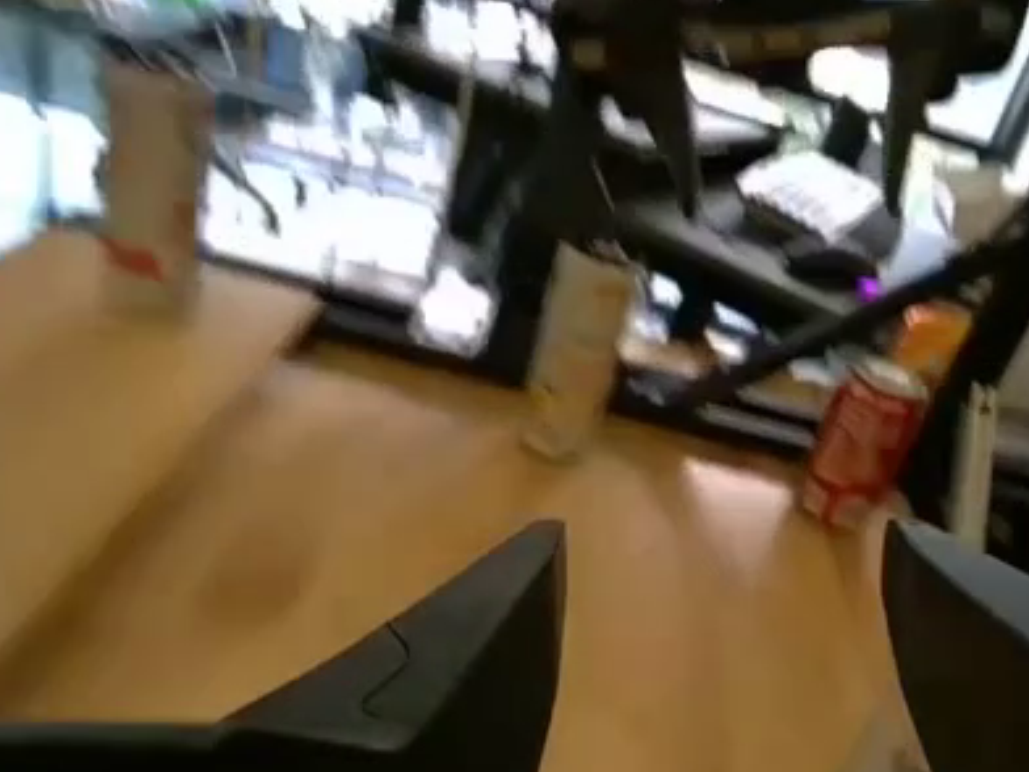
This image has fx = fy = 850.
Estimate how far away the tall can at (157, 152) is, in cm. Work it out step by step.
Actual size ≈ 14.9 cm
Endpoints: (157, 66), (157, 311)
Size in the image = 311 - 66 = 245 px
Depth = focal length · actual size / size in the image = 850 · 14.9 / 245 = 51.7 cm
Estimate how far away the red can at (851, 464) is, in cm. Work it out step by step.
Actual size ≈ 12.4 cm
Endpoints: (825, 521), (896, 368)
Size in the image = √((896 - 825)² + (521 - 368)²) = 169 px
Depth = focal length · actual size / size in the image = 850 · 12.4 / 169 = 62.4 cm
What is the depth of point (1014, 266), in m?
0.634
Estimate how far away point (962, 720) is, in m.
0.084
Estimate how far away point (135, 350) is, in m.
0.505
